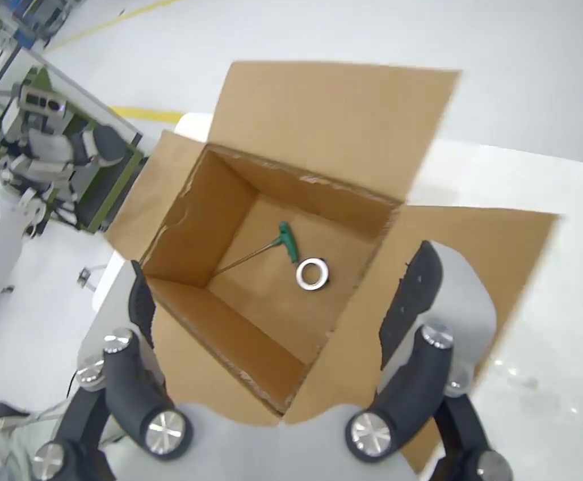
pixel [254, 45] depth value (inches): 68.0
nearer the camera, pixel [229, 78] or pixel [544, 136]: pixel [229, 78]
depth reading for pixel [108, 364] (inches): 2.7
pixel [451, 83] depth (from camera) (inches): 9.1
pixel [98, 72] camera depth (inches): 105.0
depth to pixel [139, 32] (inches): 101.4
